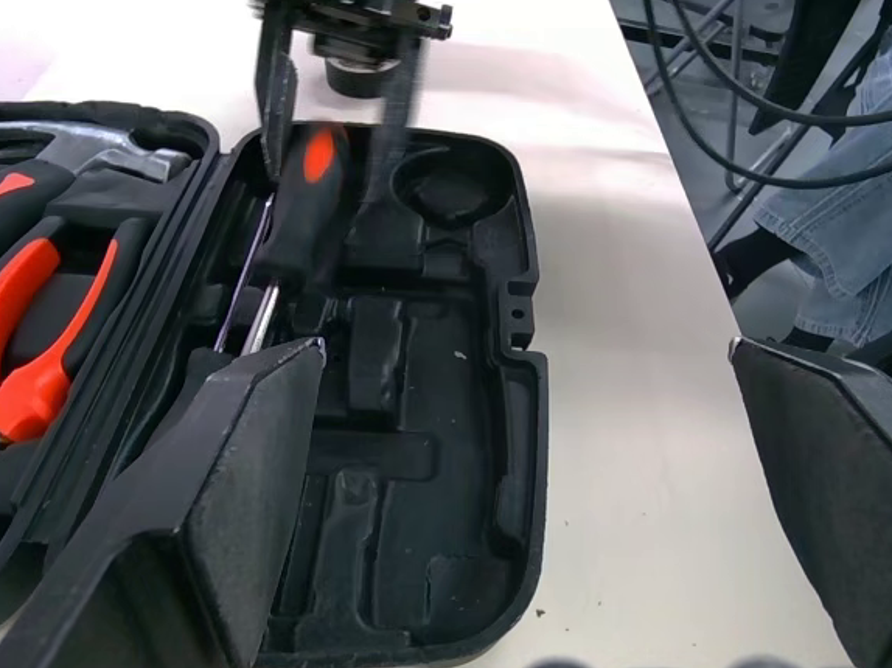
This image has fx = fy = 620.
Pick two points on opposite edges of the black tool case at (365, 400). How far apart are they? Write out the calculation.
Physical size ≈ 15.7 cm
Edge pixels: (69, 400), (546, 400)
Size in pixels = 546 - 69 = 477 px
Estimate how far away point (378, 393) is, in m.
0.22
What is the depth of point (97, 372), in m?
0.20
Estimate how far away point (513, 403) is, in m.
0.22
